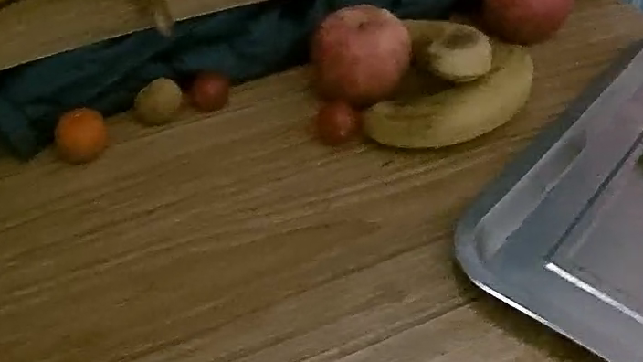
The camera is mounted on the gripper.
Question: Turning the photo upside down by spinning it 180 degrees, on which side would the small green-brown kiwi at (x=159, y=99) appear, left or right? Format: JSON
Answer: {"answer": "right"}

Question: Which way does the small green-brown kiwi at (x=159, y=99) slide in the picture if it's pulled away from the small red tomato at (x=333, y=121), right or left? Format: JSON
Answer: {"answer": "left"}

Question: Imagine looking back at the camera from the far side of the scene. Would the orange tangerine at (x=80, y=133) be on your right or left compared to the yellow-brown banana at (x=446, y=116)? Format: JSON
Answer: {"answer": "right"}

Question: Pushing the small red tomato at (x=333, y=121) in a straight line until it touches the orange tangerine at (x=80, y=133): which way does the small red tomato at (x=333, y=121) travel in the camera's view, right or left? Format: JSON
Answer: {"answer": "left"}

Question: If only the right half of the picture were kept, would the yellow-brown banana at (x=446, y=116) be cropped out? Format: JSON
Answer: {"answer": "no"}

